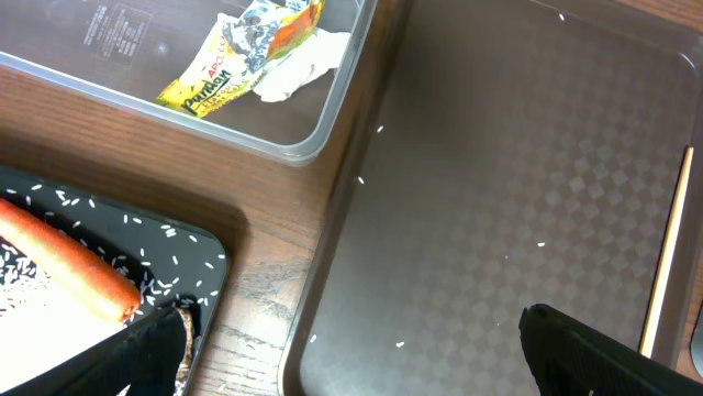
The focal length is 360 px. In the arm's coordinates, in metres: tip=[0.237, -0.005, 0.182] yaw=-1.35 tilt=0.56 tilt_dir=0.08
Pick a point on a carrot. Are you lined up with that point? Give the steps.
Carrot: pixel (81, 273)
Where the gripper would land: (331, 264)
Gap right in the image ≈ -0.173 m
Gap up in the image ≈ -0.004 m
Image right, in the arm's axes = (cos(yaw), sin(yaw)) = (cos(-1.35), sin(-1.35)) = (0.219, -0.976)
Image up, in the arm's axes = (-sin(yaw), cos(yaw)) = (0.976, 0.219)
Move = gap right * image right + gap up * image up = -0.173 * (0.219, -0.976) + (-0.004) * (0.976, 0.219) = (-0.042, 0.168) m
Target = tip + move = (0.237, -0.005) + (-0.042, 0.168) = (0.195, 0.163) m
Length of the move = sqrt((-0.042)^2 + 0.168^2) = 0.173 m
Lined up (within 0.02 m)? 0.173 >= 0.02, so no
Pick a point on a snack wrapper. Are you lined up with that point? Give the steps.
Snack wrapper: pixel (253, 39)
Where the gripper would land: (331, 264)
Gap right in the image ≈ -0.060 m
Gap up in the image ≈ 0.164 m
Image right, in the arm's axes = (cos(yaw), sin(yaw)) = (cos(-1.35), sin(-1.35)) = (0.219, -0.976)
Image up, in the arm's axes = (-sin(yaw), cos(yaw)) = (0.976, 0.219)
Move = gap right * image right + gap up * image up = -0.060 * (0.219, -0.976) + 0.164 * (0.976, 0.219) = (0.147, 0.094) m
Target = tip + move = (0.237, -0.005) + (0.147, 0.094) = (0.384, 0.089) m
Length of the move = sqrt(0.147^2 + 0.094^2) = 0.174 m
Lined up (within 0.02 m)? 0.174 >= 0.02, so no
